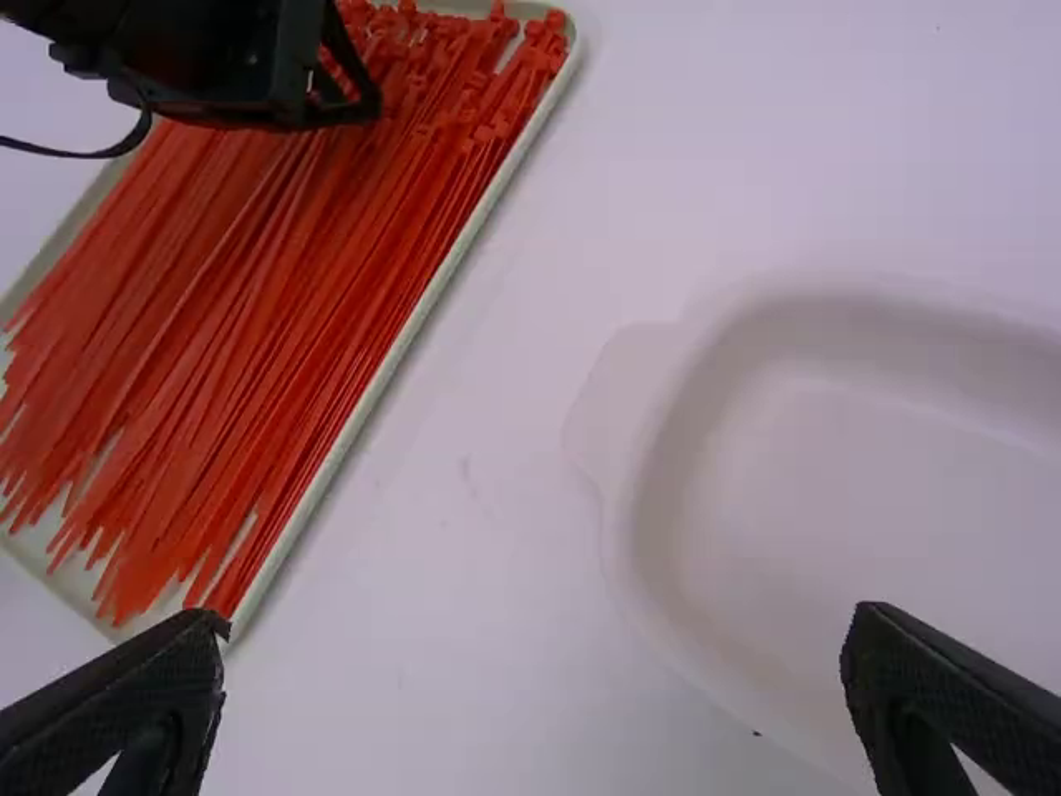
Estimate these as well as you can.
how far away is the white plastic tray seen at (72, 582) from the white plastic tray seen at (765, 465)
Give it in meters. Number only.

0.313

